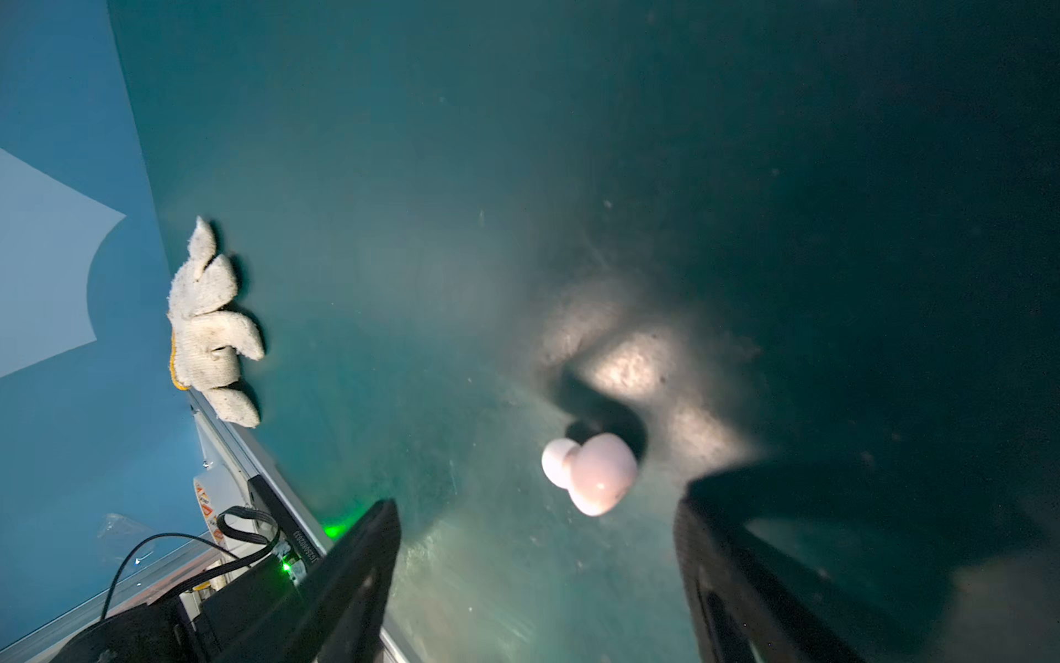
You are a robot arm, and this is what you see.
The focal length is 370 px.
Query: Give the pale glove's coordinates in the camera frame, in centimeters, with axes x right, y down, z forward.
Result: (-24.9, 2.4, 28.6)
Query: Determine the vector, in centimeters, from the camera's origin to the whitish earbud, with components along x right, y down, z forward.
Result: (1.5, 4.0, 9.5)
